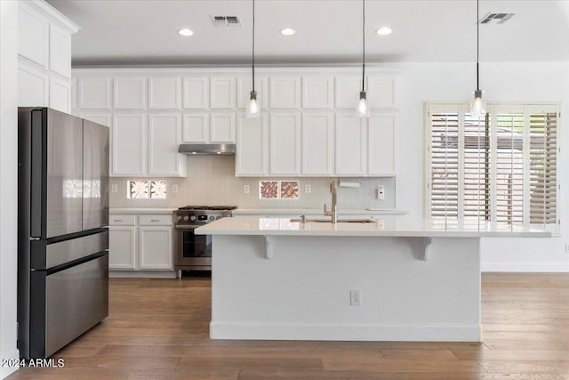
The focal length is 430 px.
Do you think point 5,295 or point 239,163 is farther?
point 239,163

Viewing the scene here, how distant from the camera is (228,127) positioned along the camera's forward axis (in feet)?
18.2

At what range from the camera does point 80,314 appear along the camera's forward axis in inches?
126

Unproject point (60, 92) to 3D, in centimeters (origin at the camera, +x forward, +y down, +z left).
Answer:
(394, -90, 206)

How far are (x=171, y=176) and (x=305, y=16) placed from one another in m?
2.69

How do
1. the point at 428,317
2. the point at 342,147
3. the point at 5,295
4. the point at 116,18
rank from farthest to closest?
1. the point at 342,147
2. the point at 116,18
3. the point at 428,317
4. the point at 5,295

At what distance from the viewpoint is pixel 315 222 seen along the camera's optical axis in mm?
3502

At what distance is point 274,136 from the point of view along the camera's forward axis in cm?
552

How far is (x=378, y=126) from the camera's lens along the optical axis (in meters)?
5.46

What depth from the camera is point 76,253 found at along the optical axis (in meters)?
3.13

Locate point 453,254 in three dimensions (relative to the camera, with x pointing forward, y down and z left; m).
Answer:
(3.20, 0.48, -1.26)

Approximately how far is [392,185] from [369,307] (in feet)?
9.41

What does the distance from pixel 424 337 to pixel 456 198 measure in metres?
3.04

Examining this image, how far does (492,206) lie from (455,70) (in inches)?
75.0

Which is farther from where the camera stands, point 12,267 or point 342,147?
point 342,147

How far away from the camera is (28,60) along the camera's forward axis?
3.46 m

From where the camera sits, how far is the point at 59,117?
291cm

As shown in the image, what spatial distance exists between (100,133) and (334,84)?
308 centimetres

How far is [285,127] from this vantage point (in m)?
5.52

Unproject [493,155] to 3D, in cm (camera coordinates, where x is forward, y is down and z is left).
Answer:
(578, -47, -282)

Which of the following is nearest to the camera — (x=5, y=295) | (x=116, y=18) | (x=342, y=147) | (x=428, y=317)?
(x=5, y=295)

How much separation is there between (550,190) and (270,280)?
4.52 m

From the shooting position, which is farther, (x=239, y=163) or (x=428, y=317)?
(x=239, y=163)
